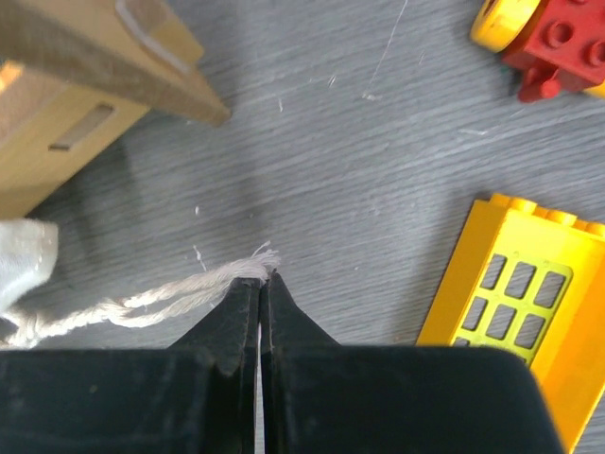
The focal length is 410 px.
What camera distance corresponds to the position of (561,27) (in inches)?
6.02

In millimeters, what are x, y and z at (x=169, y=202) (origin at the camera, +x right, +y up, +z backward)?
(-65, 12, -194)

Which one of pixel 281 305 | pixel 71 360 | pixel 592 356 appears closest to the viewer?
pixel 71 360

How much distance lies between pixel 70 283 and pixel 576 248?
242 mm

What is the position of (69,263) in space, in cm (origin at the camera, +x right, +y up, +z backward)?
(-12.0, -1.9, -20.0)

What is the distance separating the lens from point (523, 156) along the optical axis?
0.188 metres

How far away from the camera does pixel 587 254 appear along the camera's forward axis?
7.51 inches

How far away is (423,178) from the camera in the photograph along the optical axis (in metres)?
0.190

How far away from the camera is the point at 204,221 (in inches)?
7.69

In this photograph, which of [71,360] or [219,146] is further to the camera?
[219,146]

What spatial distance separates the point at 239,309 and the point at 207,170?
10.5 centimetres

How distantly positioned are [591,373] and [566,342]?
0.020 metres

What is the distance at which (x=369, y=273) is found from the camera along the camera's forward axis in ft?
0.651

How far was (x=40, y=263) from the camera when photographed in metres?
0.111

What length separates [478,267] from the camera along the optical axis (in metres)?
0.166

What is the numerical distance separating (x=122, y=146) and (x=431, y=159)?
14.4cm

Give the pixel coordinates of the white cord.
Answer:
(148, 303)

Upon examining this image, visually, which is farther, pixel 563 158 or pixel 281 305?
pixel 563 158
